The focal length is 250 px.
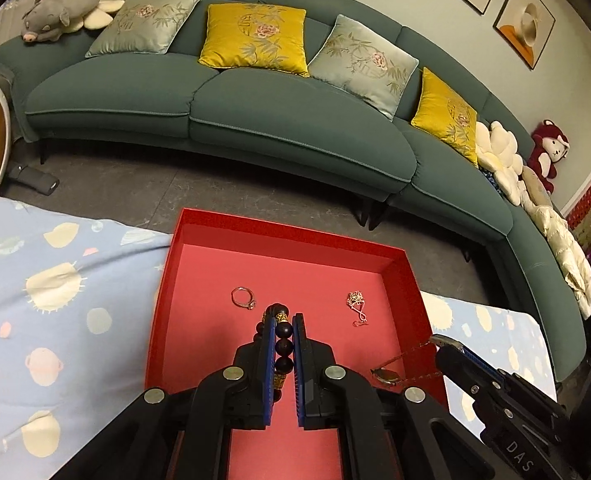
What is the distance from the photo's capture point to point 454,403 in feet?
0.706

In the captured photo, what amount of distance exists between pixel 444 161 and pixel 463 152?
305 millimetres

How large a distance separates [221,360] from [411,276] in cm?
20.7

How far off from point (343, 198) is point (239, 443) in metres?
1.035

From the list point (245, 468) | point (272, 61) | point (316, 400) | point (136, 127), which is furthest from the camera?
point (272, 61)

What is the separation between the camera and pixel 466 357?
12.0 centimetres

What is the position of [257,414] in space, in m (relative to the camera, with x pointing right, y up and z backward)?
(-0.010, -0.048, -0.058)

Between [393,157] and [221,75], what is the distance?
0.598 meters

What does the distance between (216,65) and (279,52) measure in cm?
23.5

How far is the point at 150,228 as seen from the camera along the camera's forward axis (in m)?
0.680

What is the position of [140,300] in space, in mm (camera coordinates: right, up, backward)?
(-133, -50, -187)

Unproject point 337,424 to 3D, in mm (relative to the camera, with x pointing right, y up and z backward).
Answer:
(13, -53, -59)

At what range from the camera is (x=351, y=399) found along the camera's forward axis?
61 millimetres

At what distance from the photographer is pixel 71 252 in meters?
0.175

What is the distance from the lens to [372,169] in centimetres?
72.1

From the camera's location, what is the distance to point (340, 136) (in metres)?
0.671

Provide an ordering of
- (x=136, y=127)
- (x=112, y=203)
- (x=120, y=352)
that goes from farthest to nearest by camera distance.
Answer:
(x=112, y=203) → (x=136, y=127) → (x=120, y=352)

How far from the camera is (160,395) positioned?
57mm

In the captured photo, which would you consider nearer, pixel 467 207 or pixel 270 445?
pixel 270 445

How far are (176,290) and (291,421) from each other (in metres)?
0.147

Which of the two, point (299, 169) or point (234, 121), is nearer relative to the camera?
point (234, 121)

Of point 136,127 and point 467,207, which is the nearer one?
point 136,127

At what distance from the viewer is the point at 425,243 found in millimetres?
1121
